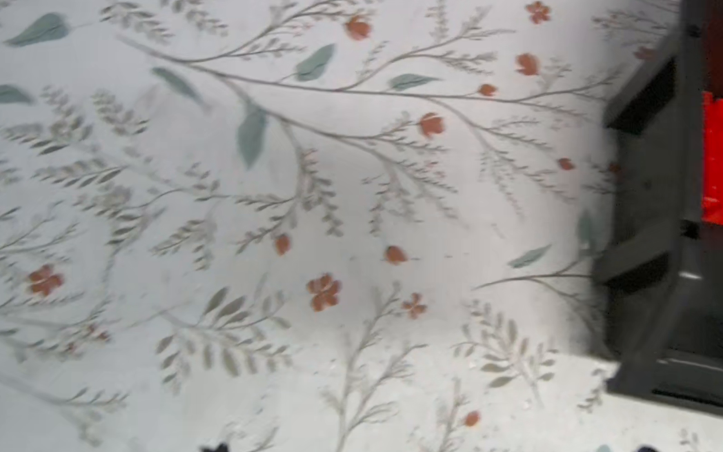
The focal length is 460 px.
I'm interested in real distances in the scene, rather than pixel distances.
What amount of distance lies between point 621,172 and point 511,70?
86 mm

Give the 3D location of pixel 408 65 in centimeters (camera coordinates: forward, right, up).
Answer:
(27.1, 3.0, 8.9)

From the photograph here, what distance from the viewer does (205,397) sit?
0.727ft

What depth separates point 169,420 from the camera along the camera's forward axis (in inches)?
8.64

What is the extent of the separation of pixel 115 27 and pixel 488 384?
0.891 ft

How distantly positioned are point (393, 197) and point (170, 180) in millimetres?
114

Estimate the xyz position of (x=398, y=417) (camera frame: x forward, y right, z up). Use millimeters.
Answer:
(217, 19, -82)

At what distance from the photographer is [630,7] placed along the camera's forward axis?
28.3cm

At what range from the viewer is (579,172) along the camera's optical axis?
0.821 feet

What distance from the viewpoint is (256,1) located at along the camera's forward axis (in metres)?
0.284

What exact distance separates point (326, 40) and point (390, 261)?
0.131m

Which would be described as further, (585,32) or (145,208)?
(585,32)

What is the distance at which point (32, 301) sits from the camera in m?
0.236

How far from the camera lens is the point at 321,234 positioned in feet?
0.796

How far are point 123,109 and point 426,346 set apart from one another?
0.646 ft

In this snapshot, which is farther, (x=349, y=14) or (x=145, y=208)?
(x=349, y=14)

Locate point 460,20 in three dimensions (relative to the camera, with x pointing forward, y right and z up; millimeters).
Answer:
(281, 63, 121)

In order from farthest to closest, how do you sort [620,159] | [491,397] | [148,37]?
[148,37], [620,159], [491,397]

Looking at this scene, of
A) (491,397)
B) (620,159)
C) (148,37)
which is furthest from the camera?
(148,37)

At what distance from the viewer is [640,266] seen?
0.599 ft

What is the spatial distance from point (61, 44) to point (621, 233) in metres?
0.320

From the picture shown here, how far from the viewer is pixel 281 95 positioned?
10.48 inches

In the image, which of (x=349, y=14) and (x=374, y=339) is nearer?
(x=374, y=339)
